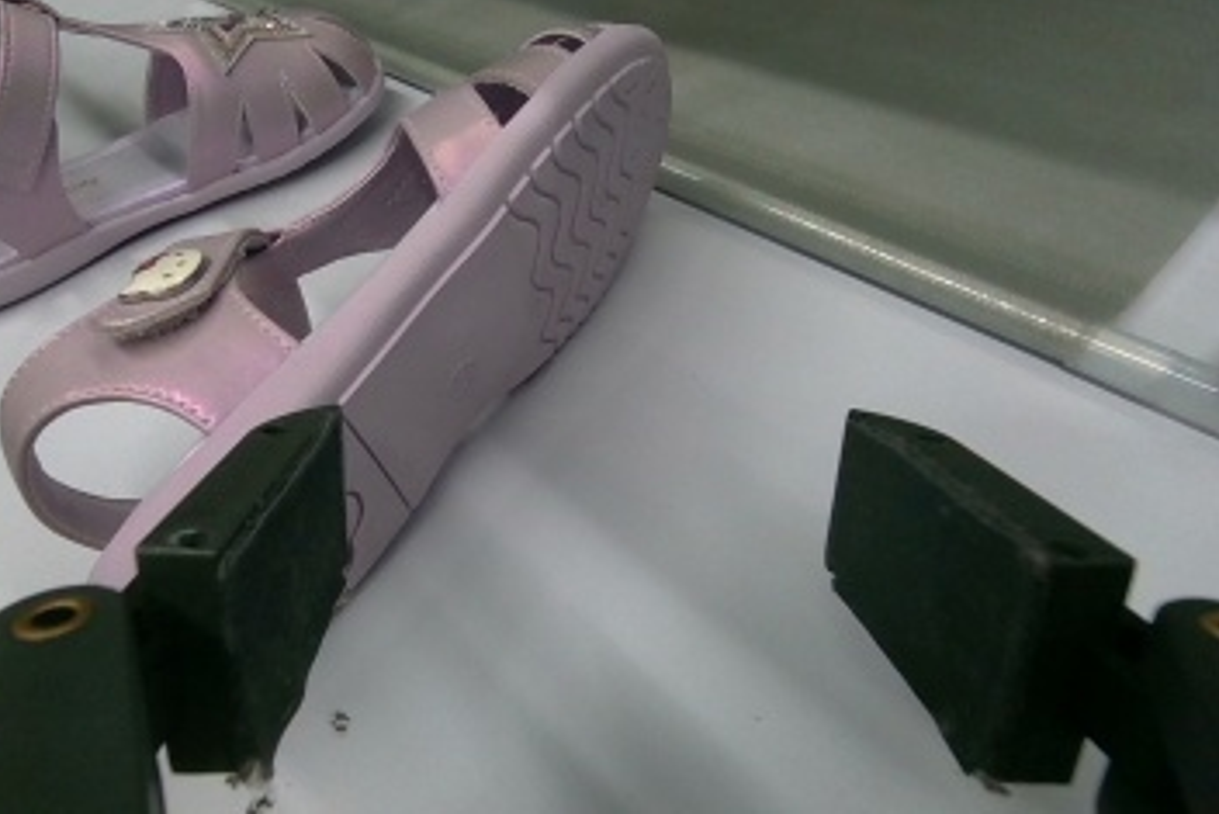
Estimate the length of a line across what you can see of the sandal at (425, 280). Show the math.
Real size ≈ 15.9 cm
Edges: (99, 546), (665, 85)
Apparent size = sqrt((665 - 99)^2 + (546 - 85)^2) = 730 px
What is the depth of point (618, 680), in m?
0.140
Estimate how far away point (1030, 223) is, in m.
0.194
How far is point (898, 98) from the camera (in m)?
0.240
